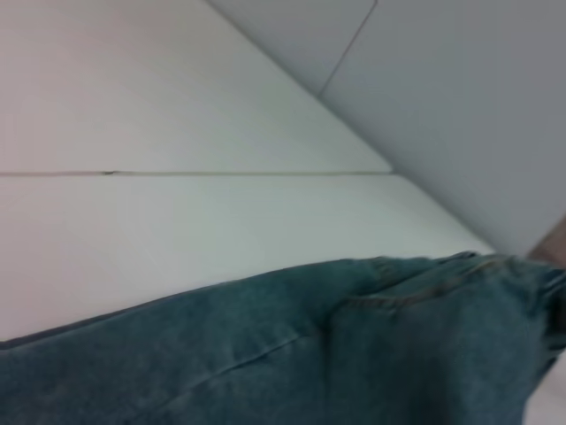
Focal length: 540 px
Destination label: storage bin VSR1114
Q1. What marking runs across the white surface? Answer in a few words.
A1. A thin straight seam line

Q2. Estimate the distance from the camera to the spot at x=215, y=230. Reply in plain English.
A2. I'd estimate 40.7 cm.

Q3. Which has the lower depth value, the spot at x=59, y=168 or the spot at x=434, y=144? Reply in plain English.
A3. The nearer one is the spot at x=59, y=168.

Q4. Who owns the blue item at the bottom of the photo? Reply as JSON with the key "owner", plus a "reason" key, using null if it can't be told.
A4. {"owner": null, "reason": "The photo doesn't show who owns it."}

Q5. What's the distance to the spot at x=512, y=147 from the camera position? Reply in plain English.
A5. Its depth is about 69.1 cm.

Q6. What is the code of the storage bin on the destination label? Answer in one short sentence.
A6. The storage bin code is VSR1114.

Q7. How much farther from the viewer is the spot at x=177, y=230 than the spot at x=309, y=363? Reply in plain English.
A7. Around 5.7 cm deeper.

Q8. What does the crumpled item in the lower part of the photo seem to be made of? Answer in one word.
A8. Denim

